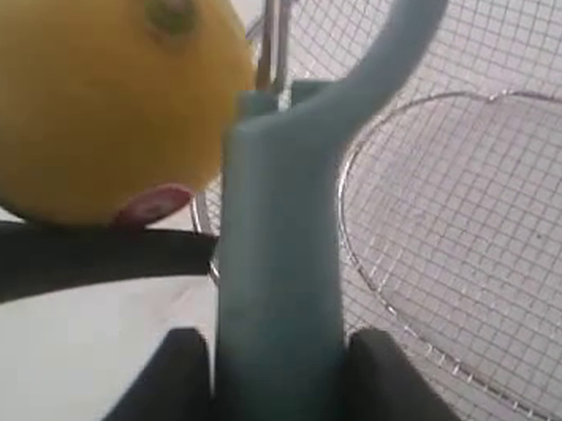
i need the depth for the lemon @ x=73, y=67
4.8 inches

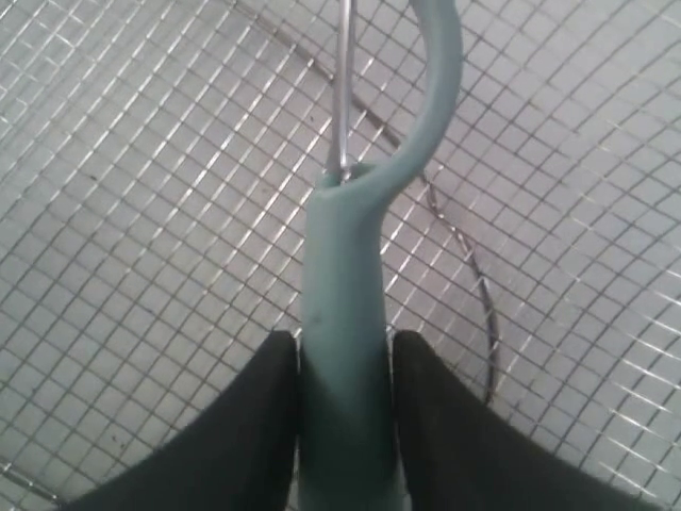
i need the depth for the spot at x=176, y=77
10.2 inches

